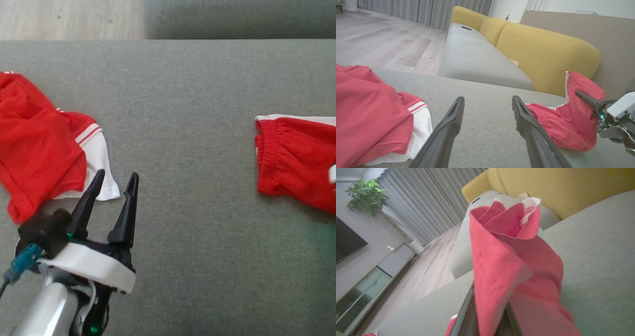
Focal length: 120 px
[INFO] camera distance difference the spot at column 621, row 129 vs the spot at column 353, row 87: 3.2 cm
[INFO] real distance the shorts near column 566, row 124 to the spot at column 383, row 14: 407.6 cm
[INFO] viewer distance to the shorts near column 566, row 124: 29.4 cm
[INFO] nearer the camera, the spot at column 383, row 14 or the spot at column 377, row 119: The spot at column 377, row 119
[INFO] the spot at column 547, row 2 camera depth: 171.8 cm
[INFO] the spot at column 596, row 120 depth value: 25.4 cm
[INFO] measured distance the spot at column 388, row 23 to the spot at column 621, row 129: 308.4 cm
[INFO] distance from camera to the spot at column 388, row 23: 220.4 cm
